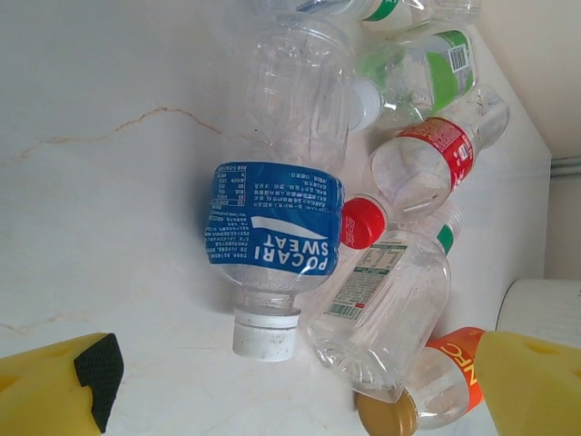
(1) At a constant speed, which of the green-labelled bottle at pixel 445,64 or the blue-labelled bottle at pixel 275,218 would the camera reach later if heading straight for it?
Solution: the green-labelled bottle
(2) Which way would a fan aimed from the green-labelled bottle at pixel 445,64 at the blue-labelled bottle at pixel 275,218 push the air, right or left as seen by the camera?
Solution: left
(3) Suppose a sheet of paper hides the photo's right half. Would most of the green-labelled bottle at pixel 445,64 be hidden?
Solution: yes
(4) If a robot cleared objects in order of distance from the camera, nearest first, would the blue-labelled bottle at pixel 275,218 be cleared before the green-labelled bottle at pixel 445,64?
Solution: yes
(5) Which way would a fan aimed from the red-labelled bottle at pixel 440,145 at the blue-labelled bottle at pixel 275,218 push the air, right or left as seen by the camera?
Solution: left
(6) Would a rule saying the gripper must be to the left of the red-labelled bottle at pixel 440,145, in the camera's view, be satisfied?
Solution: yes
